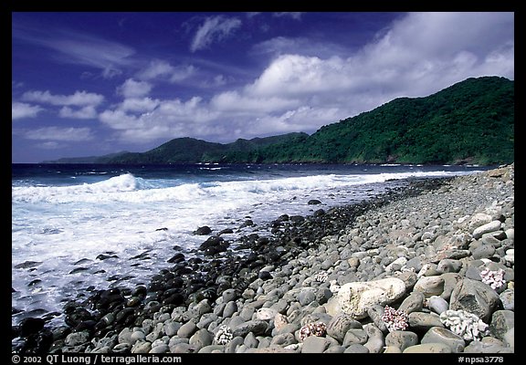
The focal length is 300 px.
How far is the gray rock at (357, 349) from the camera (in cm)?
241.0
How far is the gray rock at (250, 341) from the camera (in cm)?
313.3
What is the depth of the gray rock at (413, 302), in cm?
277.3
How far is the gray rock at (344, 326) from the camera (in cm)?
269.3
